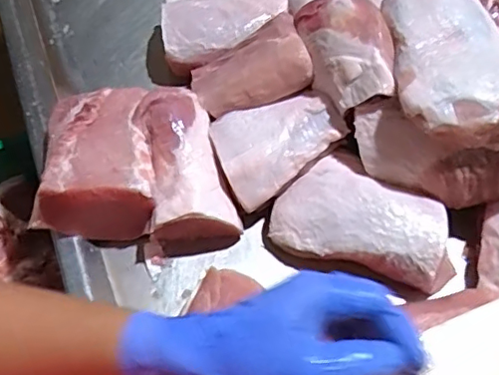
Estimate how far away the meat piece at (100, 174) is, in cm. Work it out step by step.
Edges: (102, 88), (102, 242)
Actual span: about 17.2 cm
Span in pixels = 242 - 88 = 154 px
Focal length: about 570 px
Depth = focal length * actual span / span in pixels = 570 * 17.2 / 154 = 63.7 cm
